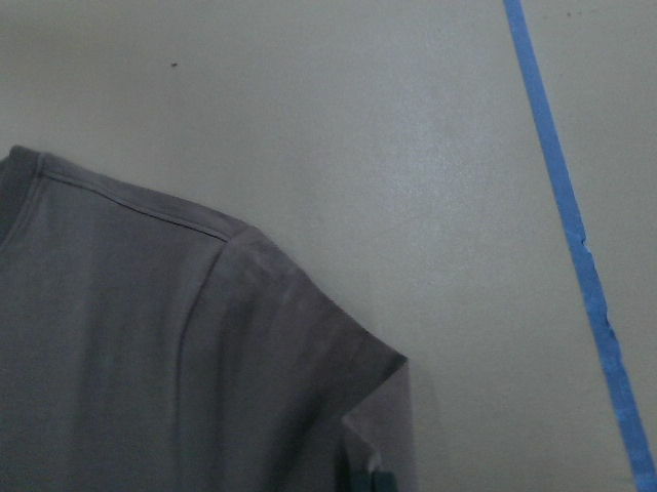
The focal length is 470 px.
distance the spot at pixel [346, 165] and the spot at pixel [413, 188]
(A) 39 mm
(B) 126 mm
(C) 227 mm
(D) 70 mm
A
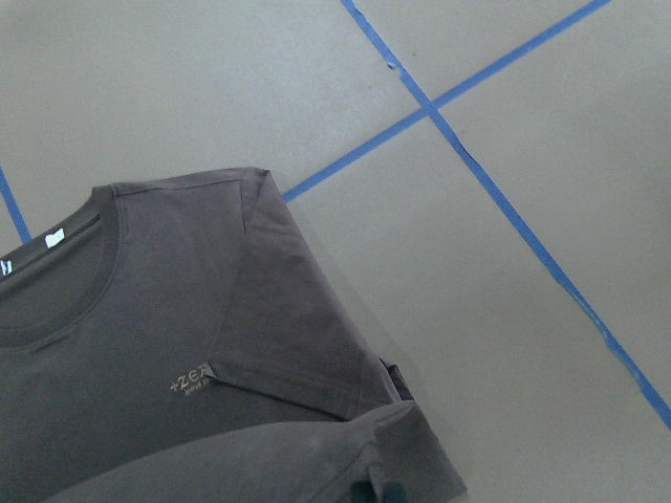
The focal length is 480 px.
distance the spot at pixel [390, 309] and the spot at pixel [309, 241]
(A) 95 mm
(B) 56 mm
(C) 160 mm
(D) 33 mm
A
